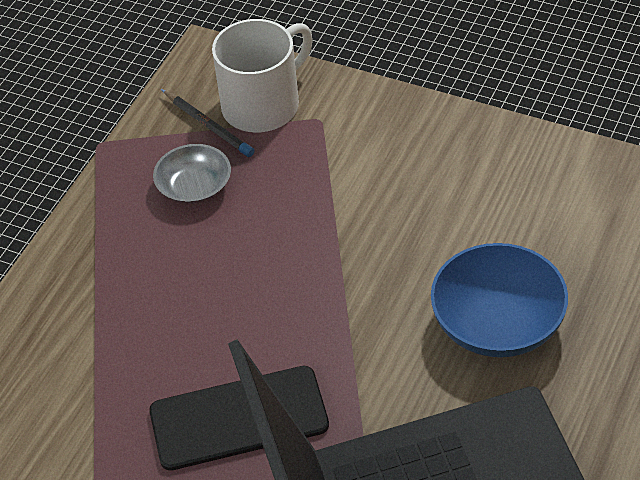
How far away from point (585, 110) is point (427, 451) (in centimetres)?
128.7

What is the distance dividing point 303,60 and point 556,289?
1.298 ft

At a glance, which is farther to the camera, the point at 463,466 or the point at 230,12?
the point at 230,12

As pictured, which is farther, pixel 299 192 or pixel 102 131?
pixel 102 131

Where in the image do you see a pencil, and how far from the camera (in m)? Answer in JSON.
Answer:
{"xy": [210, 124], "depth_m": 1.591}

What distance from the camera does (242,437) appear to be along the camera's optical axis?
1342 mm

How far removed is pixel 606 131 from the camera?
246.1 centimetres

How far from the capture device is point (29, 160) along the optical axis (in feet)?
8.198

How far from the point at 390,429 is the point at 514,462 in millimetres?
110

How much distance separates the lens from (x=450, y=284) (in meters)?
1.425

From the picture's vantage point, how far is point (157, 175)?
153.7 cm

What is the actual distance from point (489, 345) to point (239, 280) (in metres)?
0.247

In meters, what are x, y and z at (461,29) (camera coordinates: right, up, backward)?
(0.242, 0.360, -2.637)

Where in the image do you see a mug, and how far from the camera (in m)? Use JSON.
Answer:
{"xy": [264, 89], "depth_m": 1.548}

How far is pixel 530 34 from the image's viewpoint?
2618mm

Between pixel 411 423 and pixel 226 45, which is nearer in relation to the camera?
pixel 411 423

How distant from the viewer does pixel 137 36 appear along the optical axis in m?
2.677

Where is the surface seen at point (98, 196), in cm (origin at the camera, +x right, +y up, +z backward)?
(-22.3, 4.4, -154.9)

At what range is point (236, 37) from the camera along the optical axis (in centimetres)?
159.1
